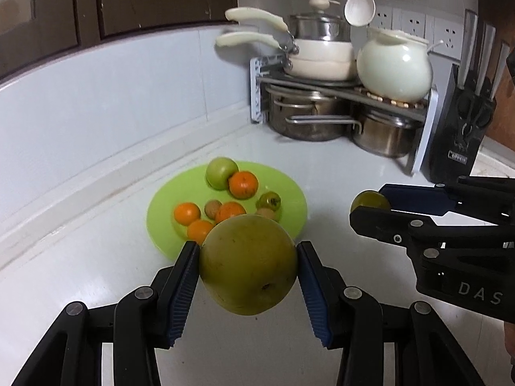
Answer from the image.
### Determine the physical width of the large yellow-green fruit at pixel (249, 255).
0.044 m.

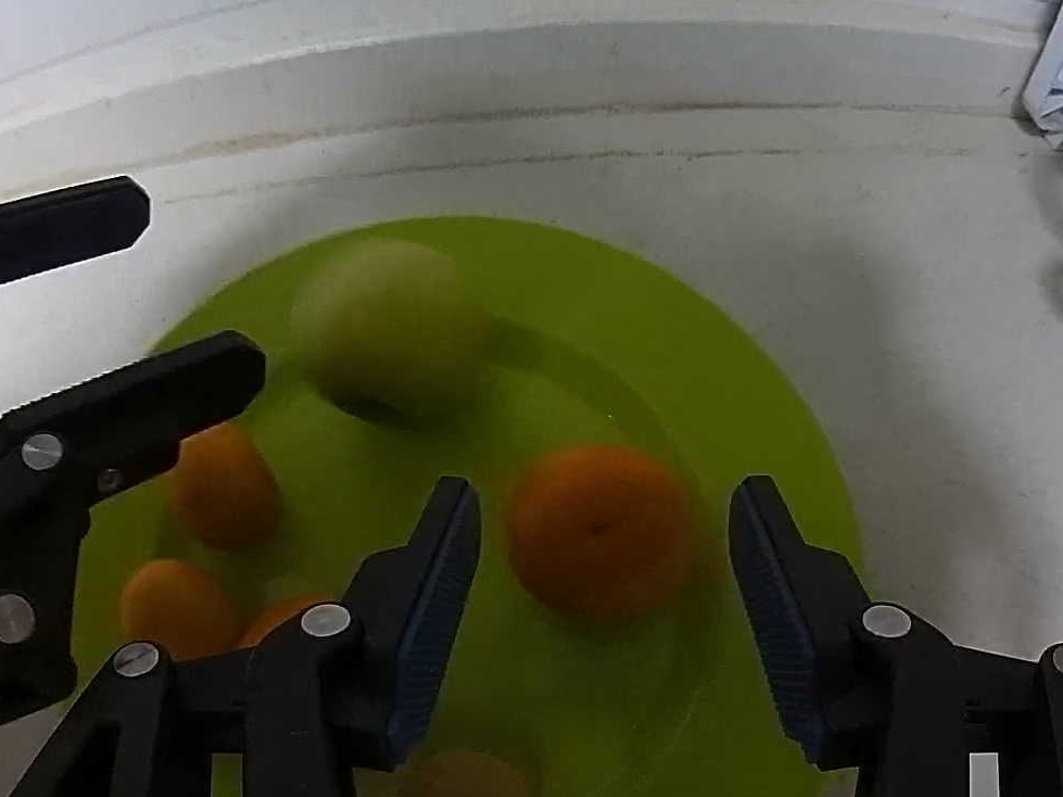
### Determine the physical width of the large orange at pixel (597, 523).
0.042 m.

